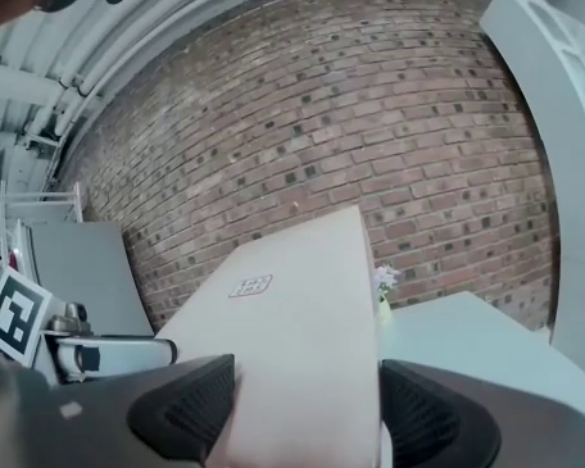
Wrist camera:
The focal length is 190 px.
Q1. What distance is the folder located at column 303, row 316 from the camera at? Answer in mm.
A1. ~101 mm

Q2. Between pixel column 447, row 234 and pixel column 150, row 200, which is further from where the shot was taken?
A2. Pixel column 150, row 200

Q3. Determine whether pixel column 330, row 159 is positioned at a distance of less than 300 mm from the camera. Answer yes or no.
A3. No

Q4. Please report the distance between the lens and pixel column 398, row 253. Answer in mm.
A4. ~634 mm

